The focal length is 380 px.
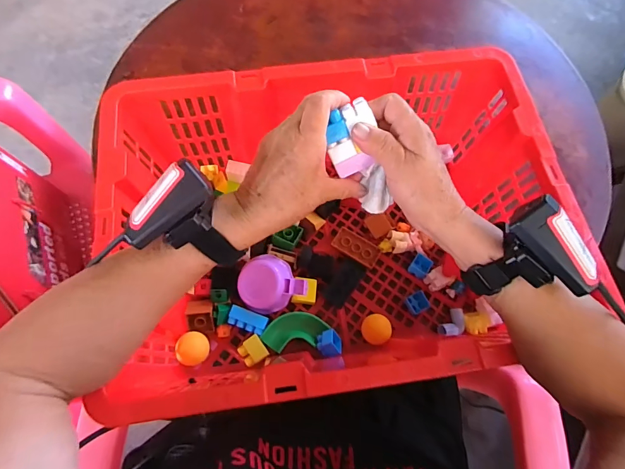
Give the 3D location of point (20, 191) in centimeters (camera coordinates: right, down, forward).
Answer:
(-43.2, -6.3, 55.5)

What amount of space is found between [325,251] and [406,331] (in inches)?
5.77

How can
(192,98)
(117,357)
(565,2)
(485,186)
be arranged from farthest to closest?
(565,2) → (485,186) → (192,98) → (117,357)

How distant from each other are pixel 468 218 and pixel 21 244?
1.838 ft

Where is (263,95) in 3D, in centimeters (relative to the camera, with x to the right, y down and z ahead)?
(-5.7, -16.3, 43.8)

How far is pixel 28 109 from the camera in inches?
24.16

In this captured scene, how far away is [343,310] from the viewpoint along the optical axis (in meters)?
0.485

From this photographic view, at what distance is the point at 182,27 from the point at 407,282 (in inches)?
23.03

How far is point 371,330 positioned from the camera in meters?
0.457

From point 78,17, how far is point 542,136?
1.590 meters

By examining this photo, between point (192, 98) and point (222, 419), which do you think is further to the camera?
point (192, 98)

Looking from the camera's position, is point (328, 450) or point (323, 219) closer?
point (328, 450)

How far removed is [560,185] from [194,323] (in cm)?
43.8

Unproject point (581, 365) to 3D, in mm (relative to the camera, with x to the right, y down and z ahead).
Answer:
(191, 94, 267)

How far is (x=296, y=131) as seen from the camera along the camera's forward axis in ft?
0.987

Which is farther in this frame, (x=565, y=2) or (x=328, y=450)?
(x=565, y=2)

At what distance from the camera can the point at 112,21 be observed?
1369 millimetres

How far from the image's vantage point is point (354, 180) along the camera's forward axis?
1.114 feet

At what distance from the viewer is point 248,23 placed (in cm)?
67.5

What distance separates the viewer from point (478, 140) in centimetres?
49.3

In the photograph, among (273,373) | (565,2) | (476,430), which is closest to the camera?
(273,373)

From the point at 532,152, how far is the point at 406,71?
168 millimetres

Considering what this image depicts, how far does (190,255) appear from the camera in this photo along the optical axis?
0.962 feet
